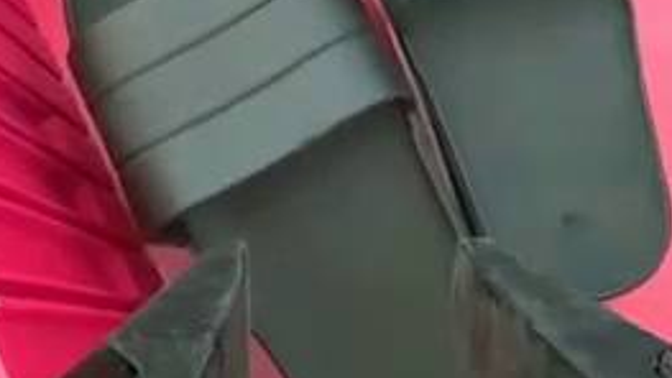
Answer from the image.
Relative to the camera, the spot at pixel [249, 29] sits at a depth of 27 cm.
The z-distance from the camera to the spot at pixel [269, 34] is 27 cm.
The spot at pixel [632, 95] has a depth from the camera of 31 cm.
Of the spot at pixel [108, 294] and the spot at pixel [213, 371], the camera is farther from the spot at pixel [108, 294].
